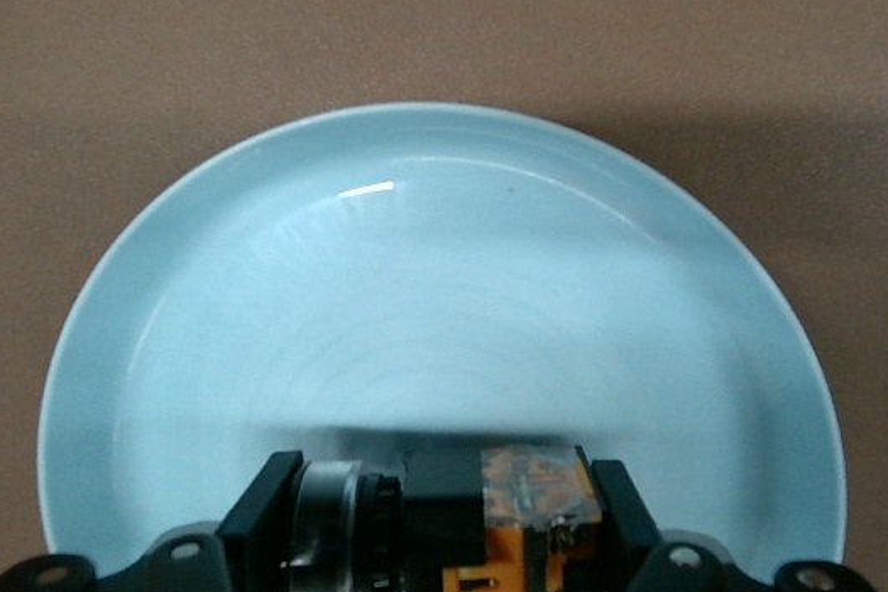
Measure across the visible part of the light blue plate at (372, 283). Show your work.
Actual size ≈ 16.4 cm
Opposite edges: (61, 335), (806, 342)
Size in the image = √((806 − 61)² + (342 − 335)²) = 745 px
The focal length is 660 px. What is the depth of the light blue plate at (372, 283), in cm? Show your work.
Depth = focal length × actual size / size in the image = 660 × 16.4 / 745 = 14.5 cm
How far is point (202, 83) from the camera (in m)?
0.156
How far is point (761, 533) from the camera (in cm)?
15.4
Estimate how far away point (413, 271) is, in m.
0.153
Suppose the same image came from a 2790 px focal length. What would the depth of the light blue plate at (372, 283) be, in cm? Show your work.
Depth = focal length × actual size / size in the image = 2790 × 16.4 / 745 = 61.4 cm
